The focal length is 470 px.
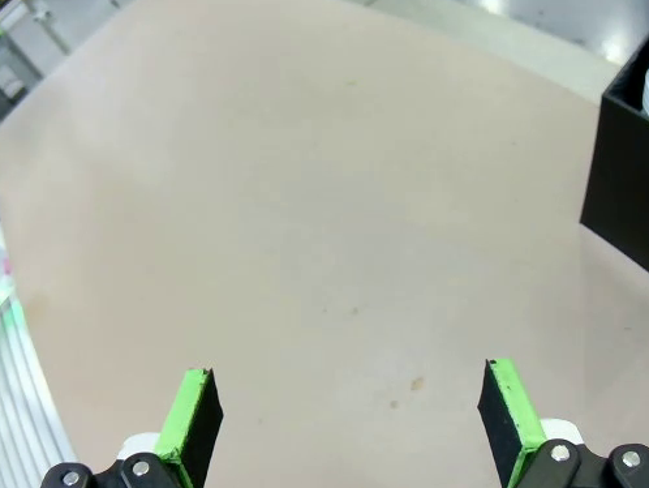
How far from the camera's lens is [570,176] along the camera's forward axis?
37.2cm

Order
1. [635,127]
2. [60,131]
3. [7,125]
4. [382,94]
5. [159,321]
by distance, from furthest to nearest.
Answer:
[7,125]
[60,131]
[382,94]
[159,321]
[635,127]

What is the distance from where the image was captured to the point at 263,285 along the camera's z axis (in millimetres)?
417

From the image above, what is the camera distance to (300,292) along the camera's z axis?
0.401m

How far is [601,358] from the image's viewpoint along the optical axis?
0.963 ft

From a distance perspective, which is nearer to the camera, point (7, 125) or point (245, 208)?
point (245, 208)

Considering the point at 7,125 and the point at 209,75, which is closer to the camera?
the point at 209,75

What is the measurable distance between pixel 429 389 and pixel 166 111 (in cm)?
49.8

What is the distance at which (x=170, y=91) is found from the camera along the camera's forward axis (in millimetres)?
634

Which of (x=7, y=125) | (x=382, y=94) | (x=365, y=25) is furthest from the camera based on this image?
(x=7, y=125)

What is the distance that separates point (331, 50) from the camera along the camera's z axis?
0.559 metres

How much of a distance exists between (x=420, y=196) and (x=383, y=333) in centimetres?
12.8

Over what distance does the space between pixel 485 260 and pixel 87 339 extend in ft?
1.312

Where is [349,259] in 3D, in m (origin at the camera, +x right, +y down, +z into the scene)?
(0.022, 0.013, 0.402)

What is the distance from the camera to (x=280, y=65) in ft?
1.888

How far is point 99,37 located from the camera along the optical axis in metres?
0.867

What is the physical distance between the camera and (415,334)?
351 millimetres

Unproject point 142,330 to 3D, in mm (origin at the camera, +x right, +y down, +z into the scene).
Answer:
(-178, 84, 436)

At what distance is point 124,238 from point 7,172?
0.420 meters

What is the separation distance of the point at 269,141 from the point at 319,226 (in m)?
0.137

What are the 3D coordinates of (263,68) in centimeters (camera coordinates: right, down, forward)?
(-7.8, -22.8, 58.5)

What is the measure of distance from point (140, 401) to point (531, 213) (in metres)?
0.382
